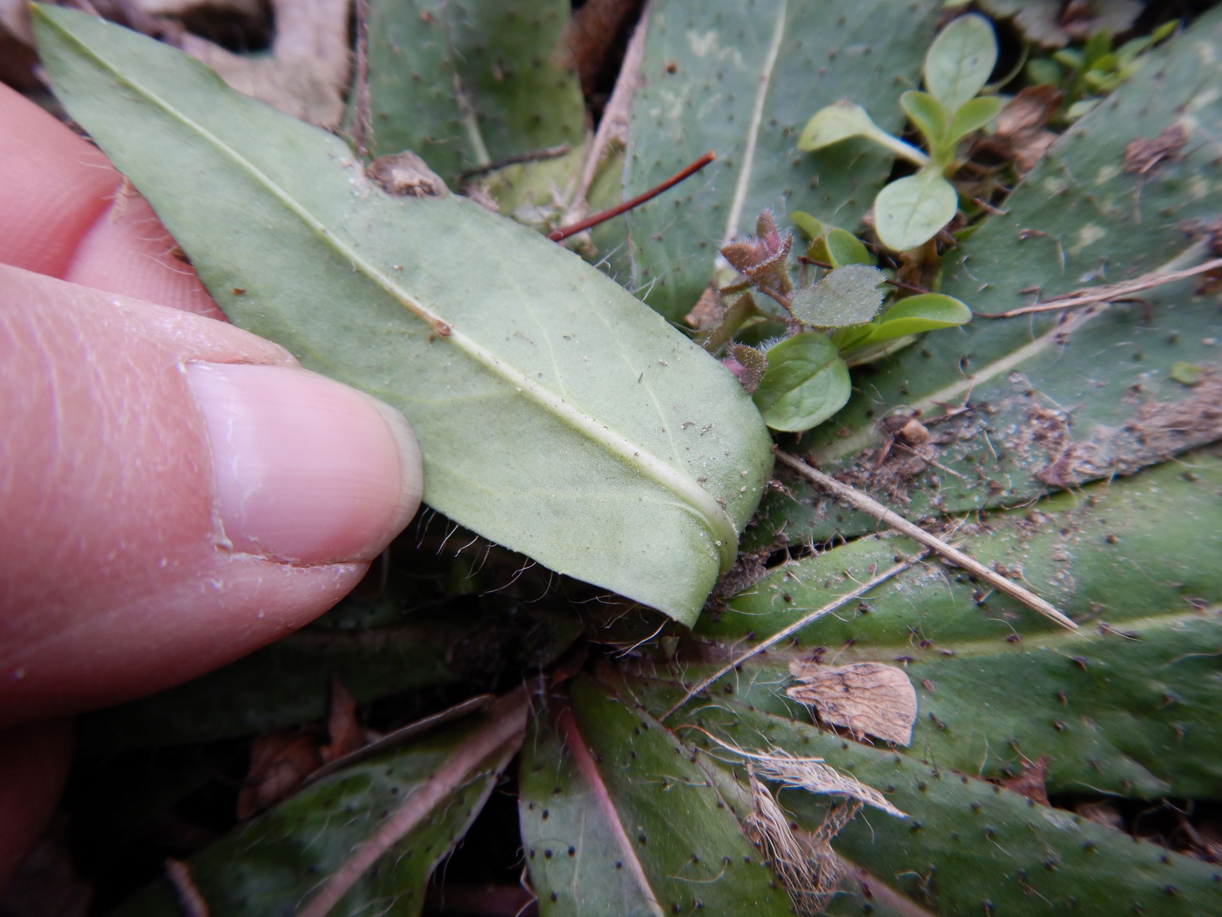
The brown leaf fragment at x=858, y=697 is how far from the camera, in cm? Digits only. -> 4.8
How far does the dry twig at x=925, y=539 extend at its longest, in cm? Digits only. -> 2.4
From this vantage point, how far off is the dry twig at x=925, y=539, in cm? Digits only. -> 4.9
